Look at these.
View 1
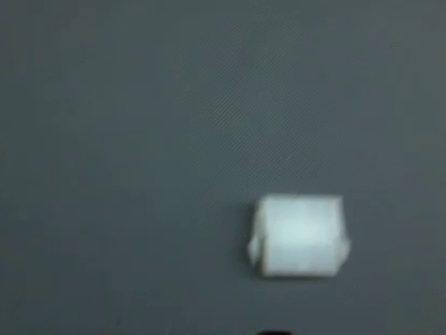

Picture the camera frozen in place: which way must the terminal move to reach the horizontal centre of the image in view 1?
left
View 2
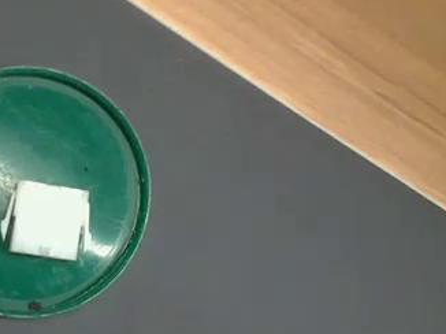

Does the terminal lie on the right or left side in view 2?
left
